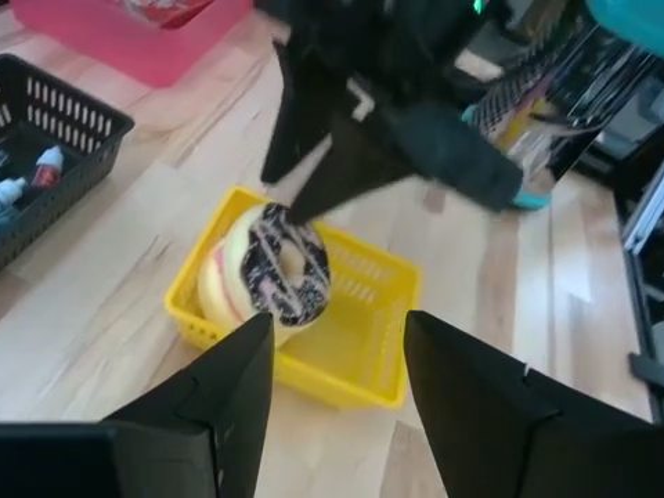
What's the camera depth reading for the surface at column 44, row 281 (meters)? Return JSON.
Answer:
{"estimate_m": 0.29}
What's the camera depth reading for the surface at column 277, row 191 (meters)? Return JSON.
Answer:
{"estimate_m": 0.41}
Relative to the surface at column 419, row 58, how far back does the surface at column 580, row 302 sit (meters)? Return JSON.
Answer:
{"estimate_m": 0.28}
